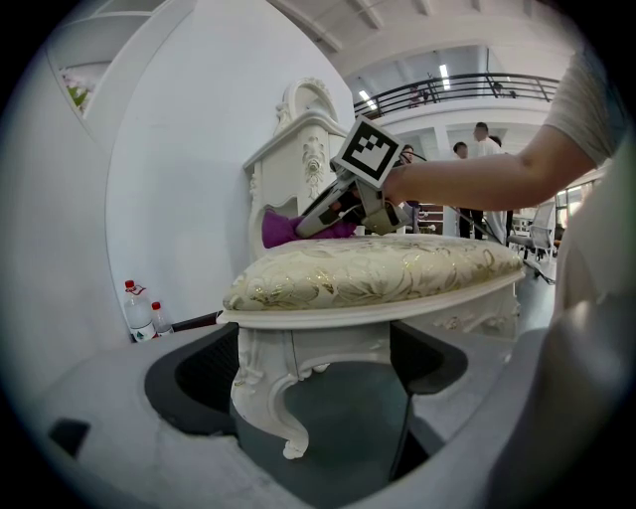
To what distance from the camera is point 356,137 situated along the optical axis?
14.3 centimetres

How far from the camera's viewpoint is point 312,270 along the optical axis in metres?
0.096

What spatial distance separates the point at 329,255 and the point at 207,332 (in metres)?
0.099

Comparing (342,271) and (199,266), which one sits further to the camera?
(199,266)

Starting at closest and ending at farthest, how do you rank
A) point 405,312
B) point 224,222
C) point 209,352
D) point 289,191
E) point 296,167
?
point 209,352
point 405,312
point 296,167
point 289,191
point 224,222

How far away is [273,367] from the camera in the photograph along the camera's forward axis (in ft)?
0.324

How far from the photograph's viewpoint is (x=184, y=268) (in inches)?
18.43

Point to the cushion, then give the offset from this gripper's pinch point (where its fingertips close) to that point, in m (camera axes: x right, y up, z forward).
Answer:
[378,267], offset (0.032, 0.042, -0.014)

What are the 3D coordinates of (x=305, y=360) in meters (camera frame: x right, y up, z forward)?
(-0.010, -0.087, 0.103)

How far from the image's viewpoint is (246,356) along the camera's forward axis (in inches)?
3.82

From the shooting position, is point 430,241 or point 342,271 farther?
point 430,241

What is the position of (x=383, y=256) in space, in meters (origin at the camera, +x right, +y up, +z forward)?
(0.048, -0.004, 0.106)

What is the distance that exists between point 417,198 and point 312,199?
0.232 metres

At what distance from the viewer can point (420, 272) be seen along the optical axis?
0.093 m

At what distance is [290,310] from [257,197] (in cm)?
58.1

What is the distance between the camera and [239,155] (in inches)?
22.66

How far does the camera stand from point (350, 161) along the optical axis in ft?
0.511

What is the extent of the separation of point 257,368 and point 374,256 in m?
0.127
